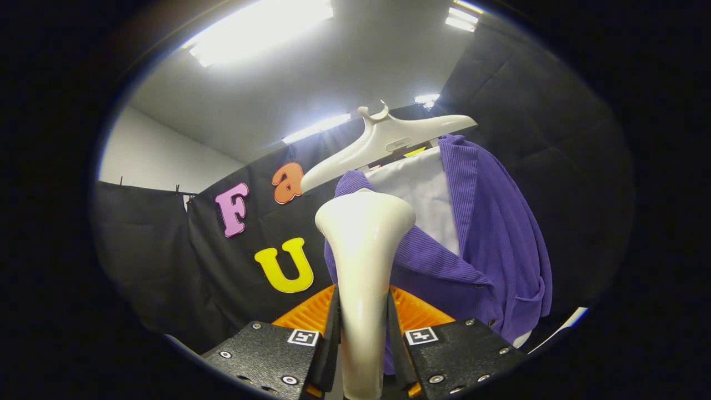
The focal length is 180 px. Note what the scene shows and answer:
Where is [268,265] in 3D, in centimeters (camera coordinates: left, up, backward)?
(48.4, -35.2, -82.1)

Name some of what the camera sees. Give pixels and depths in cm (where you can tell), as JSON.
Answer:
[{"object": "purple corduroy cardigan", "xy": [489, 233], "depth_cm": 22.4}, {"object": "white shirt", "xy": [420, 189], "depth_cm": 27.3}, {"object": "white hanger", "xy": [389, 139]}, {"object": "cream-white garment steamer", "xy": [363, 244], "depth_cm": 12.1}]

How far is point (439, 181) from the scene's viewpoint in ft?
0.877

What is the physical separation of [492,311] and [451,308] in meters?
0.080

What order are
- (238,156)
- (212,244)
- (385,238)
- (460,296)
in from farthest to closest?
(238,156)
(212,244)
(460,296)
(385,238)

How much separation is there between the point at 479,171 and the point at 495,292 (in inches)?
8.80

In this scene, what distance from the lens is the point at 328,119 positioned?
241.2 cm

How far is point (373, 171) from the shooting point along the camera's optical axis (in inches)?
11.24

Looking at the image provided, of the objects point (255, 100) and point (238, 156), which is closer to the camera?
point (255, 100)

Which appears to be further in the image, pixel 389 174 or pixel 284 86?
pixel 284 86

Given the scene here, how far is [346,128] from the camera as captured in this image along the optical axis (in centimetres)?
104.8

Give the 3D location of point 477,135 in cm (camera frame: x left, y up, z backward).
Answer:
(-65.0, 45.9, -78.4)

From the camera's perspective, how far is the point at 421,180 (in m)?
0.275

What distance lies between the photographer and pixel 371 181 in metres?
0.280

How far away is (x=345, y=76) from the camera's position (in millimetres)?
1615

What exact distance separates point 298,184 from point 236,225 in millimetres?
456

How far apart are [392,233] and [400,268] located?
0.452 feet

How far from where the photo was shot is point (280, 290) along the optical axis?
2.588ft
